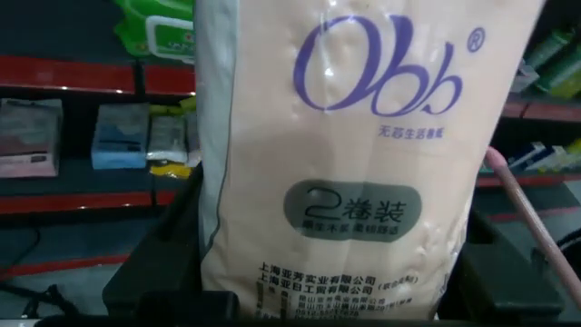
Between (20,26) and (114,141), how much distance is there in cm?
37.6

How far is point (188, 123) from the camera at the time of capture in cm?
83.3

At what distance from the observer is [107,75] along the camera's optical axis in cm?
38.9

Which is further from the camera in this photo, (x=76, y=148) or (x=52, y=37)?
(x=76, y=148)

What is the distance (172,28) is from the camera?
13.74 inches

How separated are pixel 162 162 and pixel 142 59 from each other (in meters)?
0.411

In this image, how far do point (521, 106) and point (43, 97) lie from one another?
1.138 meters

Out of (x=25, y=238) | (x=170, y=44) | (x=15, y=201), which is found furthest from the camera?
(x=25, y=238)

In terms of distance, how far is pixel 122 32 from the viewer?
37.6 centimetres

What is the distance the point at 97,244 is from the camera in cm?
95.2

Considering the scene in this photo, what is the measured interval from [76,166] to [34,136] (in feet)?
0.355

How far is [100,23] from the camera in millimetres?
415

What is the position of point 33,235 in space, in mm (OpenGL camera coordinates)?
(-771, -210, -903)

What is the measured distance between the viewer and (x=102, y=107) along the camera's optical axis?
30.26 inches

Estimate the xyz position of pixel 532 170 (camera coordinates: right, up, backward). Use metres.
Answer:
(0.930, -0.014, -1.108)

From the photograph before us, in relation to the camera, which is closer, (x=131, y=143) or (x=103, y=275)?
(x=131, y=143)

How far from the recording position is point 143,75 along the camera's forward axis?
1.313 ft

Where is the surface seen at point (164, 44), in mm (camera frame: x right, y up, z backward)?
(-152, 153, -369)

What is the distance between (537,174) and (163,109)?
1.339 metres

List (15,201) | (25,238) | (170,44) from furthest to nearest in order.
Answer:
(25,238) → (15,201) → (170,44)

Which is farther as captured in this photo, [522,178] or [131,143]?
[522,178]

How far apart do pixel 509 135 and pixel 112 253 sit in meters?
1.506

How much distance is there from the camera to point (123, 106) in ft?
2.586
